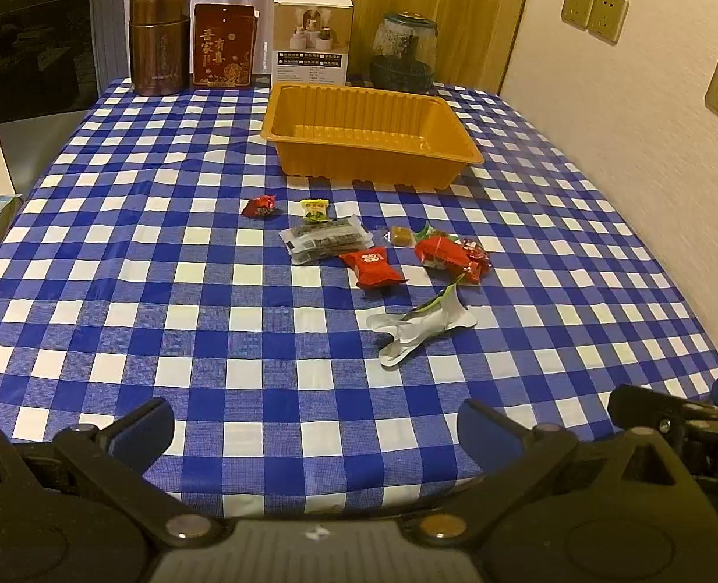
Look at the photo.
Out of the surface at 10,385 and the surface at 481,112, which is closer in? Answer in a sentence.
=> The surface at 10,385 is the nearer one.
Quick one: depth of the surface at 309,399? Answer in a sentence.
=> Its depth is about 32 centimetres.
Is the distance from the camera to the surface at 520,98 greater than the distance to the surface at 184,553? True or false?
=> true
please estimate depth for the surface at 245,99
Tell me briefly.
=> Somewhere near 70 centimetres.
